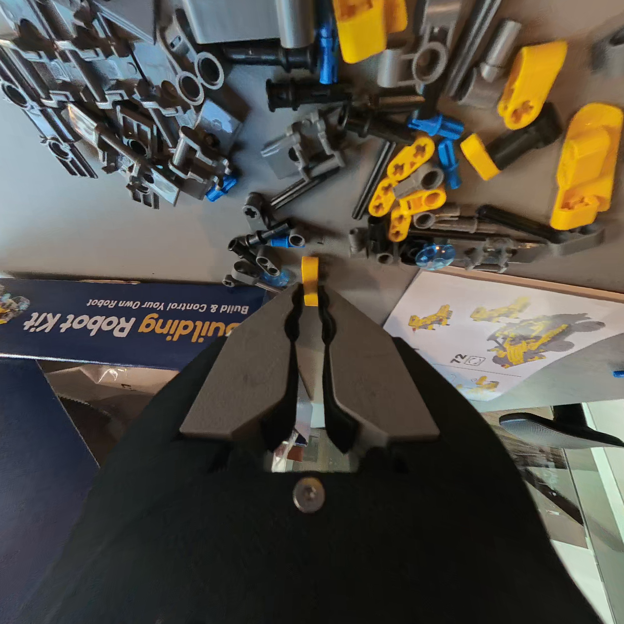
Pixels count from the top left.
The range from the camera to the blue box located at 128,323 is 15 centimetres.
The distance from the blue box located at 128,323 to the grey table located at 84,229 is 6 centimetres.
Measured from the camera, the open instruction booklet located at 506,337 is 17 centimetres away.
Of the grey table located at 84,229 and point 449,403, the one with the larger depth is the grey table located at 84,229.
In the comparison between point 366,560 and point 393,426, the closer to the camera is point 366,560.
The Euclidean distance from the open instruction booklet located at 506,337 to point 511,120 measures 15 centimetres.
Measured from the camera, point 65,2 is 6 centimetres away.
